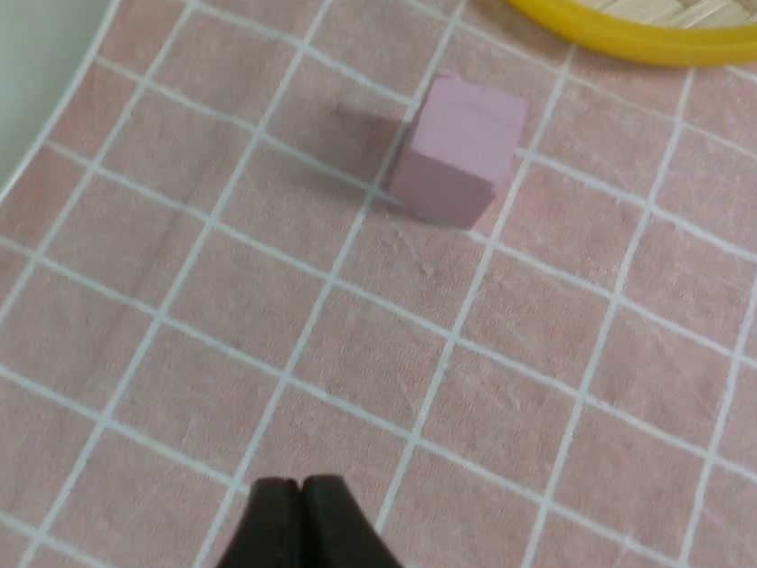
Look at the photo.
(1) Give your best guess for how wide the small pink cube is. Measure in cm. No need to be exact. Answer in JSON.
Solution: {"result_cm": 4}
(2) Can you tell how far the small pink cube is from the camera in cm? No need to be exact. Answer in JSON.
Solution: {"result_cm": 28}
